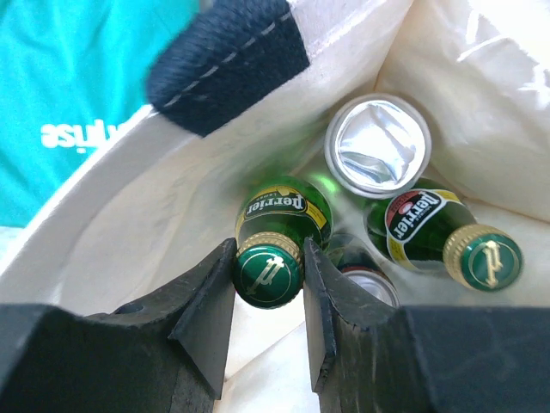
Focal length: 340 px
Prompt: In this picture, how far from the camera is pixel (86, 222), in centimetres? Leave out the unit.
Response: 10.4

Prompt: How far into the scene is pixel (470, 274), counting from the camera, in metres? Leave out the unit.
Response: 0.140

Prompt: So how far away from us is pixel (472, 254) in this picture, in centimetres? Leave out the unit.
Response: 13.9

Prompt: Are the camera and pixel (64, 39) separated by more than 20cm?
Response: Yes.

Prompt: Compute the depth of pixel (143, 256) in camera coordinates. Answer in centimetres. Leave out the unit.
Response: 16.3

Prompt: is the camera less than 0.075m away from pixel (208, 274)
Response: No.

